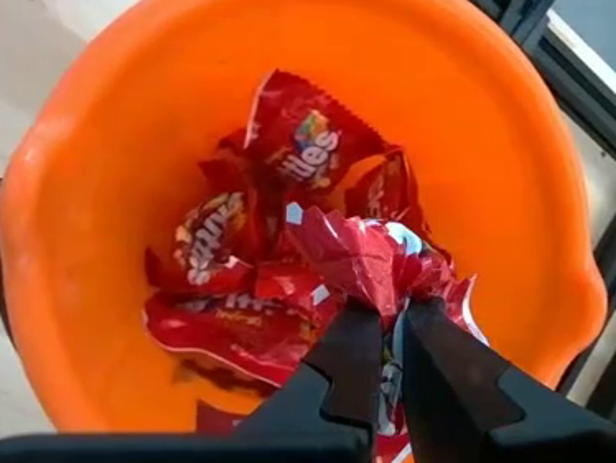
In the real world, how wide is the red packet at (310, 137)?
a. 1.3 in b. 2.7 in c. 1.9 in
c
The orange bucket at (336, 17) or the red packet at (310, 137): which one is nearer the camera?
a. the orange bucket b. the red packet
a
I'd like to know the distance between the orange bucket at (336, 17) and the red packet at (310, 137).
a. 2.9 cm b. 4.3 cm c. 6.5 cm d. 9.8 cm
c
